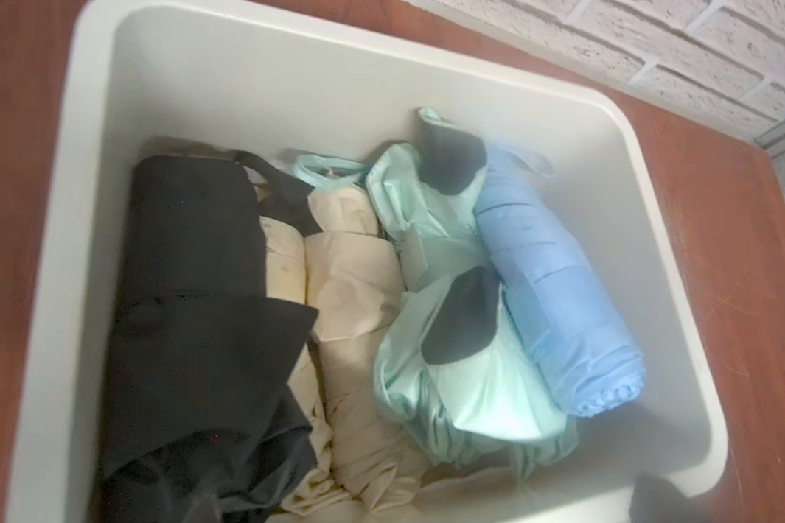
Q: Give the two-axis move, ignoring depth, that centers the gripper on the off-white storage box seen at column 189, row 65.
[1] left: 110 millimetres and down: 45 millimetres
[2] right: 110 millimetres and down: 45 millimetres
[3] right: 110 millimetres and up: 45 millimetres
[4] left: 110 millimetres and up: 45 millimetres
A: 4
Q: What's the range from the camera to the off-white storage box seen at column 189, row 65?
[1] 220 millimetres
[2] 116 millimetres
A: 1
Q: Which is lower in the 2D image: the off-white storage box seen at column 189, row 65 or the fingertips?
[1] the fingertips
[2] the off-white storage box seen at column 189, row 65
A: 1
